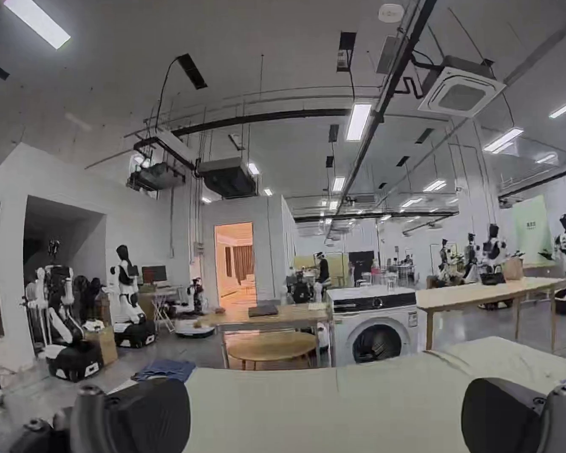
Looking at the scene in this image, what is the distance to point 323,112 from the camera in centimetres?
393.6

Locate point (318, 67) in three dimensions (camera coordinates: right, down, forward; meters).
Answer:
(0.611, -3.485, 4.578)

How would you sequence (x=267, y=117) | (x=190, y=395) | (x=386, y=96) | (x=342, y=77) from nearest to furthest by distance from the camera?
1. (x=190, y=395)
2. (x=386, y=96)
3. (x=267, y=117)
4. (x=342, y=77)

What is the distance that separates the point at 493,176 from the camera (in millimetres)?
5140

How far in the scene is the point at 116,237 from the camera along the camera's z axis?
4379 mm

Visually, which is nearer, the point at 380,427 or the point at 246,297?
the point at 380,427

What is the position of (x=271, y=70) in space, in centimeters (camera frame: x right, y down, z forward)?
(-36.4, -341.0, 466.0)

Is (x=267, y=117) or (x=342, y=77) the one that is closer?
(x=267, y=117)

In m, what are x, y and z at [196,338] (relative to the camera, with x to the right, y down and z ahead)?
(-1.471, 1.758, 3.557)

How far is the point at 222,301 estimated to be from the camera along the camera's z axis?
6.61 m

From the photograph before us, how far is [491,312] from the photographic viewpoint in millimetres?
2868

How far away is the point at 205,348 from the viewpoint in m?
3.01

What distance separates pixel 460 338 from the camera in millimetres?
2242

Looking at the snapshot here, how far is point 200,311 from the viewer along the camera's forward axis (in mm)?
3737

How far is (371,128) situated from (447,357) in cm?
435.5

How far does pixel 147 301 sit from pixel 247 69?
16.593 feet

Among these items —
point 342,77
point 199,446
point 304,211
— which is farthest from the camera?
point 304,211

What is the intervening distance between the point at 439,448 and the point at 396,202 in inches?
358.93

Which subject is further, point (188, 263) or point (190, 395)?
point (188, 263)

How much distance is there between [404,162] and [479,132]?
353.6 centimetres

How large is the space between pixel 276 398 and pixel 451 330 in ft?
10.30

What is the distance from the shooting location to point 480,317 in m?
2.78

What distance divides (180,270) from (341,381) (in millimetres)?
5830
